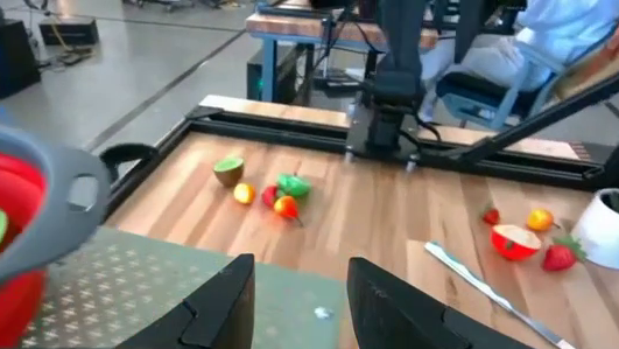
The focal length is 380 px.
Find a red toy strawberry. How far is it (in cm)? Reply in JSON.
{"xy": [563, 255], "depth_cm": 45.8}
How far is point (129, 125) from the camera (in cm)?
272.0
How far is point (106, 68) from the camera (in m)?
3.64
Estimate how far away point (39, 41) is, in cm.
383.3
